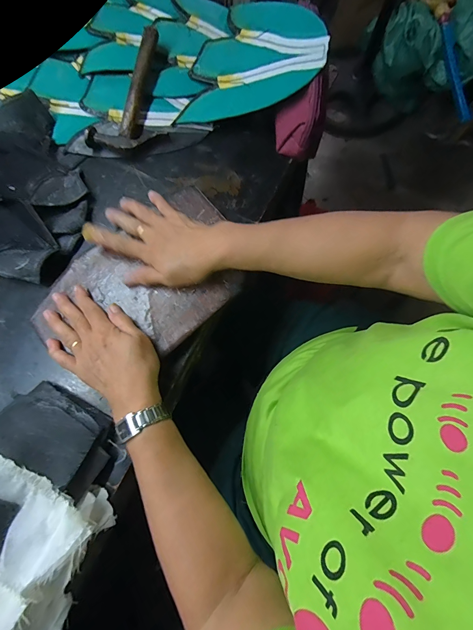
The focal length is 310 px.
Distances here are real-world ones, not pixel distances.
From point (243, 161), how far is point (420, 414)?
0.41 metres

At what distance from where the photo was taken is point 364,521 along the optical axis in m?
0.20

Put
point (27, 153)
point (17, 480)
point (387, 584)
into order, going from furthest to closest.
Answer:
point (27, 153), point (17, 480), point (387, 584)

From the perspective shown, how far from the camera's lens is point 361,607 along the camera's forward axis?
165 millimetres

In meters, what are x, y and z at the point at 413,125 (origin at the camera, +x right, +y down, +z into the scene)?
(0.755, -0.807, 1.324)

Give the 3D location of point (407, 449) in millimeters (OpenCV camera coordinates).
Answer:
(109, 86, 198)

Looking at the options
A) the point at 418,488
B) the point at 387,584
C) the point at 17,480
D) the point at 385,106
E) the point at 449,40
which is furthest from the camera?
the point at 385,106

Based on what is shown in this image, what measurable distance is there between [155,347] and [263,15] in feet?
1.65

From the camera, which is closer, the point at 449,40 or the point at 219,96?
the point at 219,96

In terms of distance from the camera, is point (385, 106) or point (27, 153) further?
point (385, 106)

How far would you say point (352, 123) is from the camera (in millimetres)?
1397

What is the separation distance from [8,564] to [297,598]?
0.28 m

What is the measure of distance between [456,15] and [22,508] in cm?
178.3

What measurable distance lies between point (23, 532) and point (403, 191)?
1.57 meters

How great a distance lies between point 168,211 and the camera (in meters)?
0.40

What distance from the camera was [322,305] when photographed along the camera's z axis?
50.3cm

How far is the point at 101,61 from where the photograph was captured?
1.565 ft

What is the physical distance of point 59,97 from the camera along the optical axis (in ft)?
1.53

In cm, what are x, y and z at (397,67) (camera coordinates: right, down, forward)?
(62.9, -97.1, 121.7)

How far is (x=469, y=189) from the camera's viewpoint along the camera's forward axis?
4.347 feet

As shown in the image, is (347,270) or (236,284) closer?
(347,270)

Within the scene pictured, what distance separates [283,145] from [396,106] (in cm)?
124.6

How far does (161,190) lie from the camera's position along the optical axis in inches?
17.67
